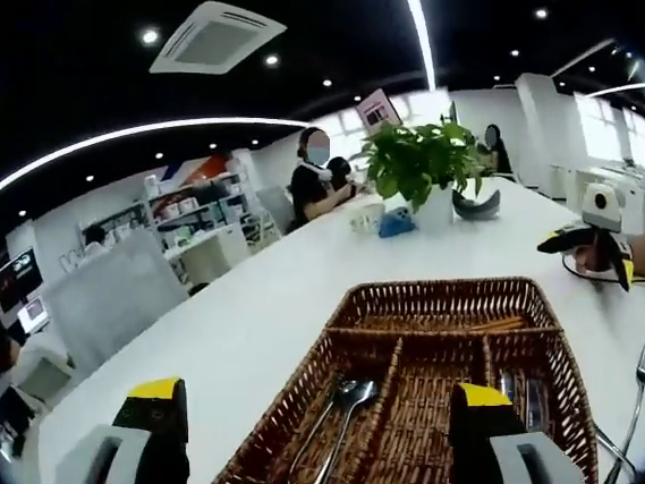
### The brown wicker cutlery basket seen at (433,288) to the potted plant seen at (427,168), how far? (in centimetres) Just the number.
38.1

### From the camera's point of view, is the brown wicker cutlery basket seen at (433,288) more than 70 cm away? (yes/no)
no

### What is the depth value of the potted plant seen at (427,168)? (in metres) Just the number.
0.539

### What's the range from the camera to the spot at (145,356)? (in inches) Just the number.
14.6

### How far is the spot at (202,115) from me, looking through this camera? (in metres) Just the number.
2.931

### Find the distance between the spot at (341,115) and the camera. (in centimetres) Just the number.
430.7

